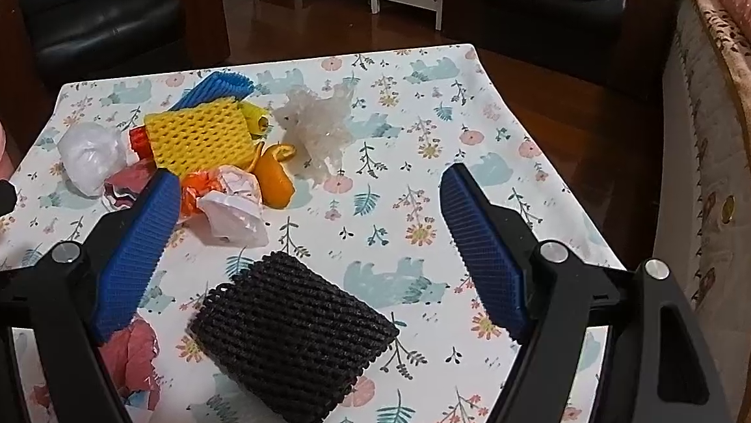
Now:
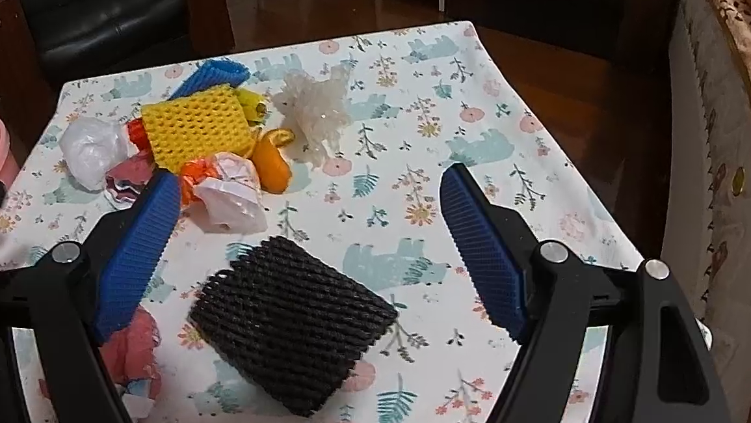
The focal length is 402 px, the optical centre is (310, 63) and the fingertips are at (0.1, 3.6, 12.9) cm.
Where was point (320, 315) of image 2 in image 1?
[321, 331]
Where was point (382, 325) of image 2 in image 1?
[383, 342]
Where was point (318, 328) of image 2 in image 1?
[319, 344]
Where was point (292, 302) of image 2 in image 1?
[293, 318]
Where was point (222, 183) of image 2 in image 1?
[226, 197]
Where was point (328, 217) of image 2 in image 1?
[329, 234]
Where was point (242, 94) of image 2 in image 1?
[245, 107]
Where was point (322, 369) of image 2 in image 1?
[320, 383]
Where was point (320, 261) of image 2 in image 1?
[322, 278]
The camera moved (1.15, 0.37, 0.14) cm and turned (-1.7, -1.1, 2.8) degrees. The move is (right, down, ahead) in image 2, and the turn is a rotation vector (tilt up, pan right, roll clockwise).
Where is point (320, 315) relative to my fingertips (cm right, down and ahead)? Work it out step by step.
In image 1: (321, 331)
Lens distortion: too large to triangulate
Estimated depth ≈ 17.8 cm
Right of the camera ≈ 0.5 cm
Down from the camera ≈ 13.0 cm
From the fingertips = (right, down, depth) − fingertips = (0.5, 13.0, 17.8) − (0.1, 3.6, 12.9) = (0.4, 9.4, 4.9) cm
Between the fingers? no
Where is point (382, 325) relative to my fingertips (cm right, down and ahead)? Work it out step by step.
In image 1: (383, 342)
Lens distortion: too large to triangulate
Estimated depth ≈ 16.7 cm
Right of the camera ≈ 3.6 cm
Down from the camera ≈ 13.0 cm
From the fingertips = (right, down, depth) − fingertips = (3.6, 13.0, 16.7) − (0.1, 3.6, 12.9) = (3.5, 9.4, 3.8) cm
Between the fingers? no
